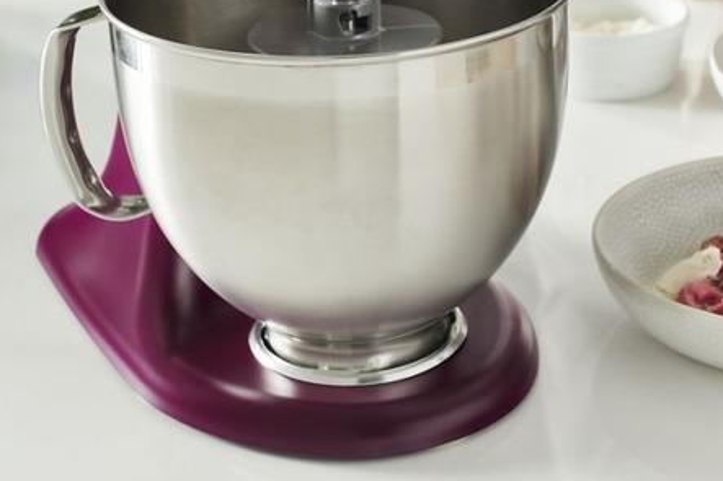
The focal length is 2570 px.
(1) At what distance from the camera does point (248, 222) appear in m? Number only.
Solution: 1.21
(2) Please tell me whether point (279, 77) or point (13, 183) is farther from the camera.
Solution: point (13, 183)
(3) How far is the stainless steel mixing bowl at (333, 142) from me, looking through this camera in m? Number only.
Solution: 1.19
(4) Checking: how far is point (310, 260) from my camera right now in m? Number only.
Solution: 1.21
